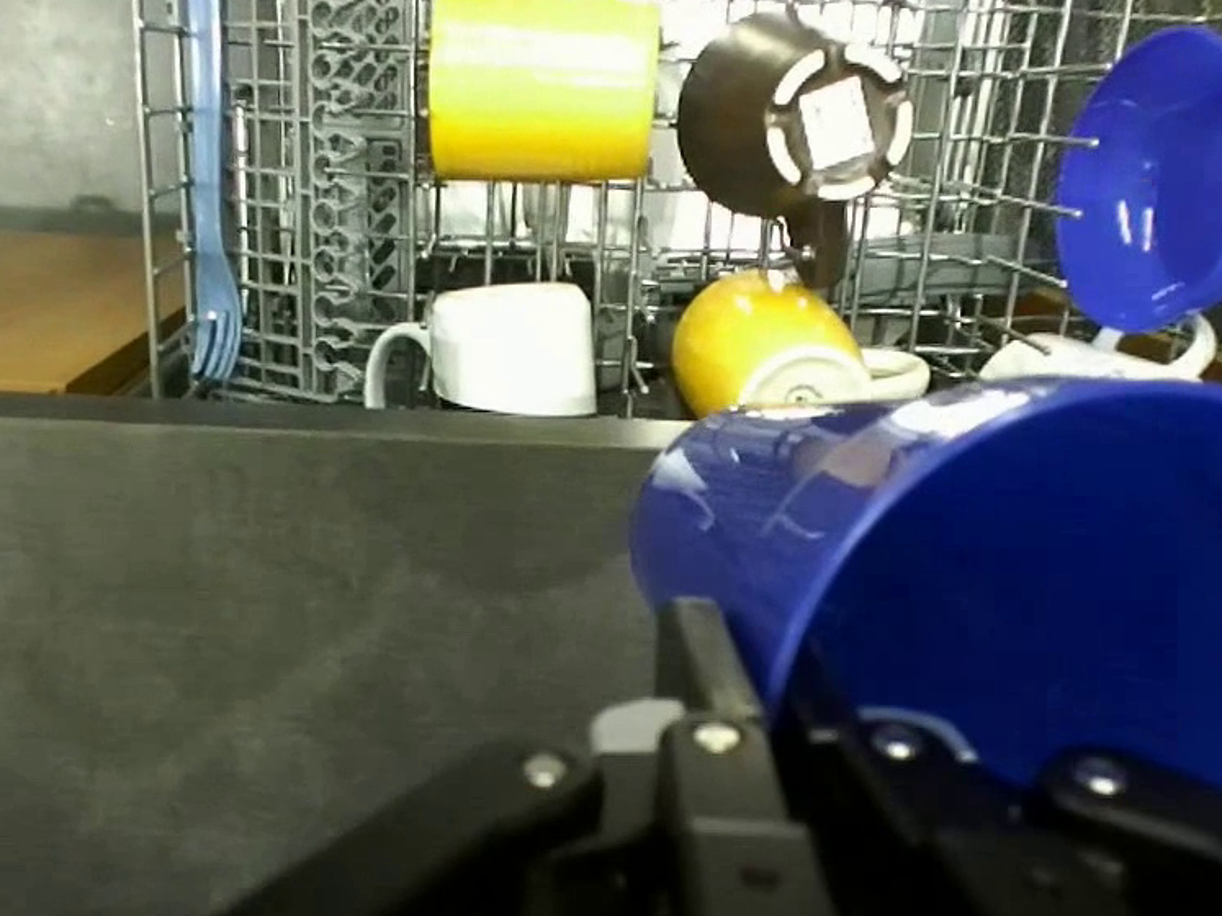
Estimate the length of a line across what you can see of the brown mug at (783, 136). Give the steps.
True span ≈ 8.1 cm
Edges: (743, 214), (835, 38)
Span in pixels = √((835 - 743)² + (214 - 38)²) = 199 px
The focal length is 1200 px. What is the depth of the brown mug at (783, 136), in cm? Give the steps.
Depth = focal length × true span / span in pixels = 1200 × 8.1 / 199 = 48.8 cm
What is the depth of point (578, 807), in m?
0.12
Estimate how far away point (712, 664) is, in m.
0.15
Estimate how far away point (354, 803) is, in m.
0.47
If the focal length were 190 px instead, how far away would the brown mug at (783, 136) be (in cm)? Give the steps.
Depth = focal length × true span / span in pixels = 190 × 8.1 / 199 = 7.7 cm
